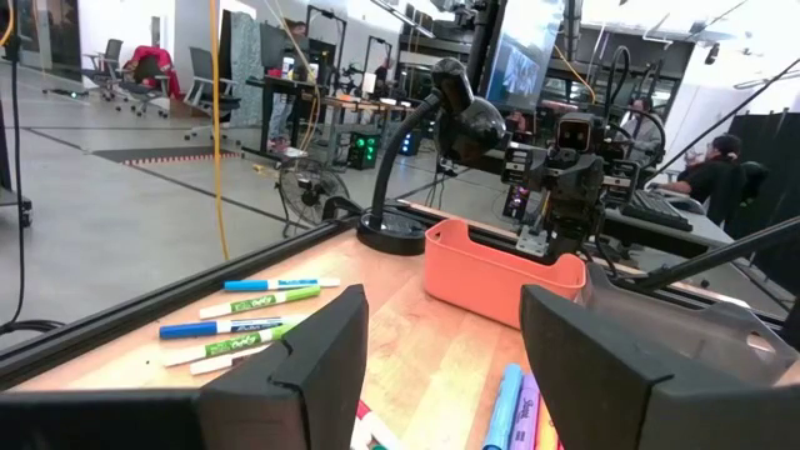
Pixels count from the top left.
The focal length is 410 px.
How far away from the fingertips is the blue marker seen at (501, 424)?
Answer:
Roughly 26.4 cm.
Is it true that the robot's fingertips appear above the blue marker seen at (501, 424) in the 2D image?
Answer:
Yes.
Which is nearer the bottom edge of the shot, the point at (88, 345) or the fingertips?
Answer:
The point at (88, 345).
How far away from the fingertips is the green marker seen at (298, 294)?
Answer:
Roughly 38.4 cm.
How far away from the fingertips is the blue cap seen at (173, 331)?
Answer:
Roughly 33.8 cm.
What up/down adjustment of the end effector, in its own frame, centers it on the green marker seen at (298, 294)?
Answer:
Down 17.4 cm.
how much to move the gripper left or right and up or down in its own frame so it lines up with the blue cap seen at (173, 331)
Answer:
Left 21.7 cm / down 15.3 cm.
